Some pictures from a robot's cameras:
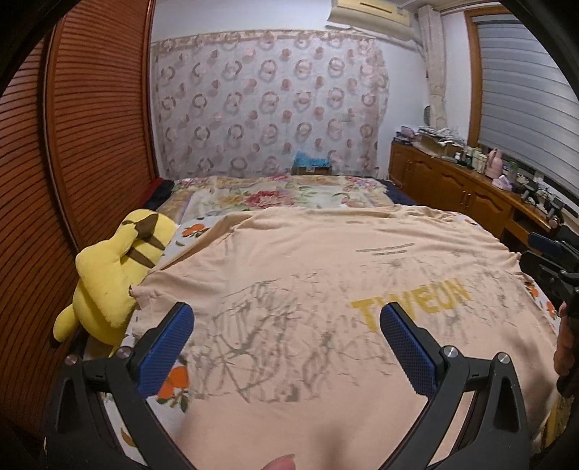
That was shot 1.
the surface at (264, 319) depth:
21.4 cm
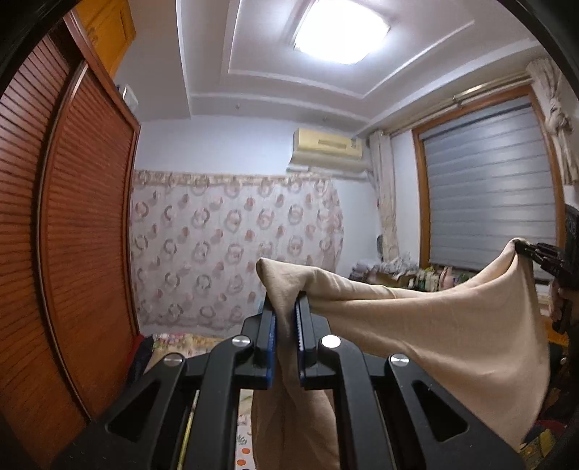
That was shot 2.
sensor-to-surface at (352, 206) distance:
247.1 cm
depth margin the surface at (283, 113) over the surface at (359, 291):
190.6 cm
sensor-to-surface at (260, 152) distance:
213.3 cm
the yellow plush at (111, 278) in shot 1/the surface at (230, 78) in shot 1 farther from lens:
The surface at (230, 78) in shot 1
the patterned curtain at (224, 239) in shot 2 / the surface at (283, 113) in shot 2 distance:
142.6 cm
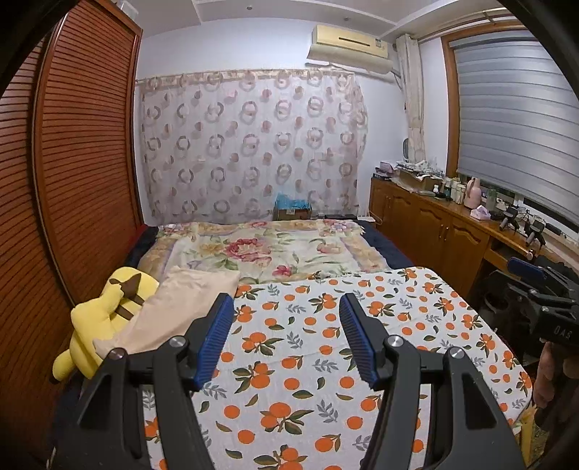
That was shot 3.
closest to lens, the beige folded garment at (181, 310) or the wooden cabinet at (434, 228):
The beige folded garment
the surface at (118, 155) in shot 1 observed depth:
69.9 cm
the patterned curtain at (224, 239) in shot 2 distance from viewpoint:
205.6 cm
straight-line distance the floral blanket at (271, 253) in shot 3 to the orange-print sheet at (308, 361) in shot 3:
87.8 cm
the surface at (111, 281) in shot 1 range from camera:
33.6 cm
